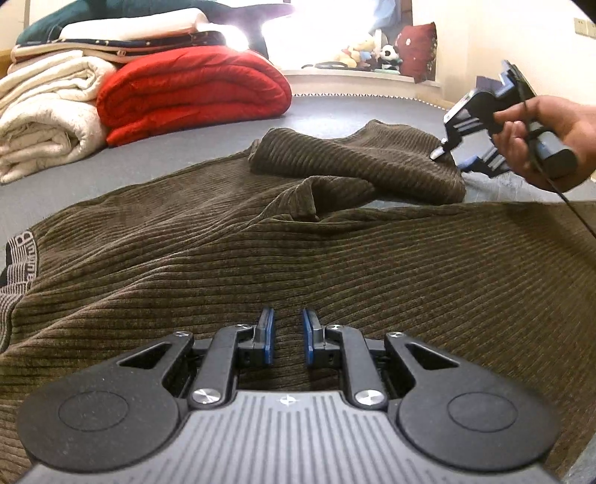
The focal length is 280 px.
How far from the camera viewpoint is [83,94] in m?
0.542

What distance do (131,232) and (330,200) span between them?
19.3 centimetres

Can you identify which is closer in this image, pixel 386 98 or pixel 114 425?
pixel 114 425

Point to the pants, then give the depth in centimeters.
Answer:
(260, 253), 18.5 centimeters

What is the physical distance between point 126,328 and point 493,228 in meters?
0.314

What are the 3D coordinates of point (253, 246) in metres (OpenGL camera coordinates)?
(-0.026, 0.002, -0.186)

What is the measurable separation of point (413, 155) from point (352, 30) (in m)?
1.548

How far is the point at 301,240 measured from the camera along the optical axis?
20.1 cm

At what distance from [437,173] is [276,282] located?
0.240m

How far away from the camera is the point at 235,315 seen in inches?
6.19

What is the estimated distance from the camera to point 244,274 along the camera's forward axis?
0.174 metres

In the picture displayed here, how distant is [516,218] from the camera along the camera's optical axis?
0.772ft

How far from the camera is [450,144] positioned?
300 millimetres

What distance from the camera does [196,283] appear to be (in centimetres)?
16.3

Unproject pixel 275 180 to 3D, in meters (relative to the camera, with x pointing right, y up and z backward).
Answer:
(-0.019, 0.080, -0.313)

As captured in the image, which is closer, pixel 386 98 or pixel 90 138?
pixel 90 138

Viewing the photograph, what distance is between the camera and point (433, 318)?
15.2 cm

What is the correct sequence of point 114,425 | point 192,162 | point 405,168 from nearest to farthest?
point 114,425, point 405,168, point 192,162
